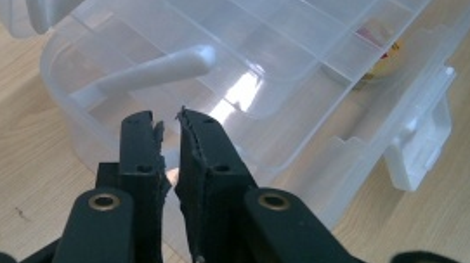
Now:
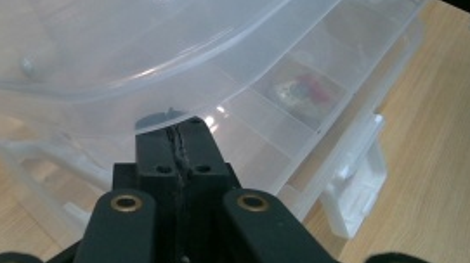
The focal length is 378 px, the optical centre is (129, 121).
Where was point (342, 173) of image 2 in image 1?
[409, 126]
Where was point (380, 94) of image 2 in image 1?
[452, 45]
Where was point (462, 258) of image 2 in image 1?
out of view
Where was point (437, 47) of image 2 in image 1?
out of view
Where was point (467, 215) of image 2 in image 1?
out of view
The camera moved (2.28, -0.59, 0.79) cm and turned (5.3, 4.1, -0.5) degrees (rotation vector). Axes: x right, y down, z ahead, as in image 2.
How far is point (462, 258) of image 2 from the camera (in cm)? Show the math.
Match in image 1: out of view, so can't triangulate
Depth by eye ≈ 29.4 cm
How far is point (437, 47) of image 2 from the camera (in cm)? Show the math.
Match in image 1: out of view, so can't triangulate
Depth by eye ≈ 44.2 cm
